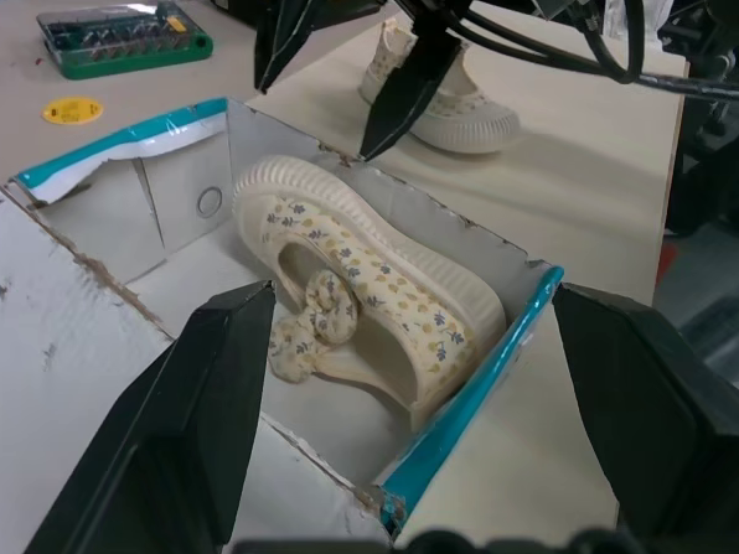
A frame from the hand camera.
how far between the spot at pixel (x=595, y=329) and the spot at pixel (x=386, y=206)
(Unit: inches) Just the number. 7.1
how far between the spot at pixel (x=355, y=224) and the spot at pixel (x=84, y=358)
(Unit: inches) Just the number. 5.2
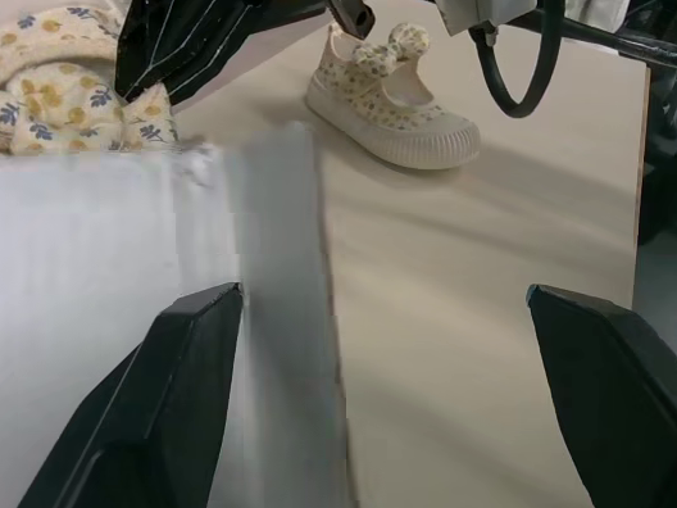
how far between the spot at pixel (x=421, y=285) and the spot at pixel (x=210, y=313)
(Unit: inches) Just the number. 9.6
how far between the spot at pixel (x=200, y=343) and the spot at pixel (x=434, y=266)
(Unit: inches) Just the number. 10.6
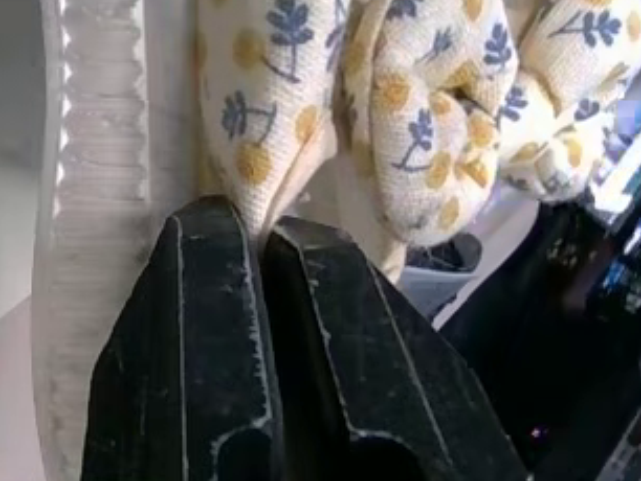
how far between the spot at pixel (x=321, y=19) and the spot at pixel (x=376, y=130)
(Unit: inches) Just the number. 0.7
how far between the spot at pixel (x=162, y=3) and the spot at pixel (x=120, y=333)
(Unit: inches) Just the number. 1.6
